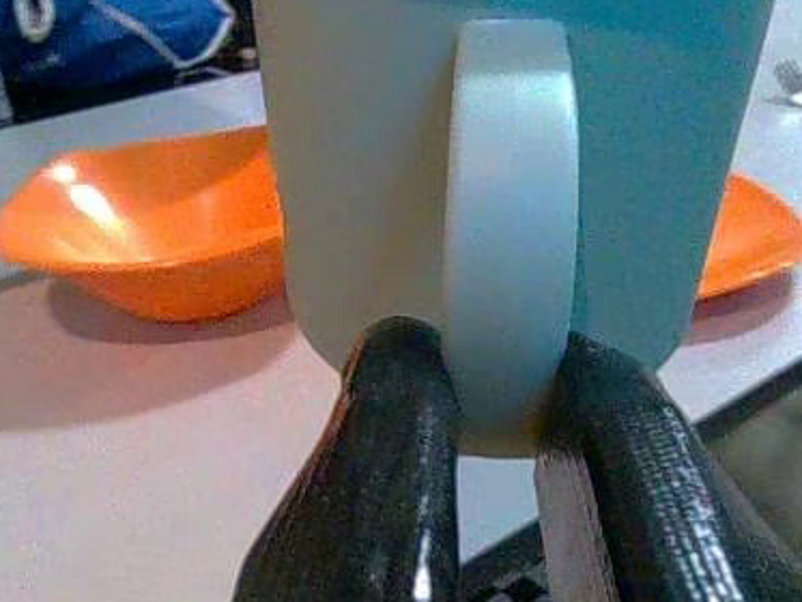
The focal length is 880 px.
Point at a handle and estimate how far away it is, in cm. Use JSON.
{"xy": [512, 123], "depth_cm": 8.7}
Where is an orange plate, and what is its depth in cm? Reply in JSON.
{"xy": [762, 237], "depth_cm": 43.0}
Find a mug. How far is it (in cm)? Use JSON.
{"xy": [512, 1], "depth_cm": 9.8}
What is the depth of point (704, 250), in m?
0.14
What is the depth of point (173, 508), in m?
0.31
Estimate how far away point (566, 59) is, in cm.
9.3
